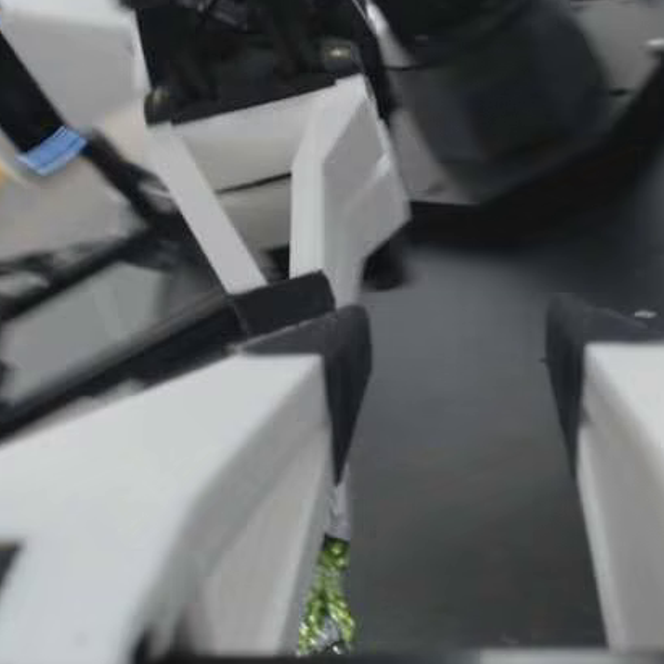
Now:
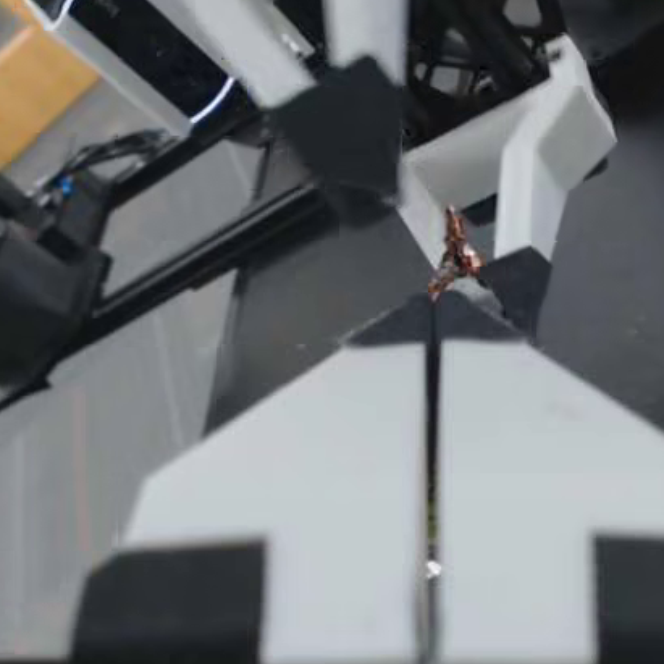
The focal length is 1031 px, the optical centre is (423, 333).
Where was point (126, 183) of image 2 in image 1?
[27, 300]
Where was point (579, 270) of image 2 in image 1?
[460, 376]
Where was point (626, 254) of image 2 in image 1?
[500, 362]
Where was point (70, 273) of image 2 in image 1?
out of view
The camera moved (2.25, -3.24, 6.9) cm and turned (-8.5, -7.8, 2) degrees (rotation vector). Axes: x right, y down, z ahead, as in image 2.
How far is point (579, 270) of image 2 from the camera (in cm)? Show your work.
Same point in image 1: (460, 376)
Lens distortion: small
Corrected for the turn = (460, 376) rotated by (8.5, 7.8, -2) degrees = (602, 218)
Shift in y = 218 − 270 = -52 px
Pixels from centre = 218 − 333 = -115 px
Depth = (focal length × move down − pixels from centre × move ahead) / shift = (1031 × (-3.24) − (-115) × 6.9) / (-52) = (-3340.44 − (-793.5)) / (-52) = -2546.94 / (-52) = 49.0 cm
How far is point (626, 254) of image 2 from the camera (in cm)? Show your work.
Same point in image 1: (500, 362)
Lens distortion: small
Corrected for the turn = (500, 362) rotated by (8.5, 7.8, -2) degrees = (643, 202)
Shift in y = 202 − 254 = -52 px
Pixels from centre = 202 − 333 = -131 px
Depth = (focal length × move down − pixels from centre × move ahead) / shift = (1031 × (-3.24) − (-131) × 6.9) / (-52) = (-3340.44 − (-903.9)) / (-52) = -2436.54 / (-52) = 46.9 cm
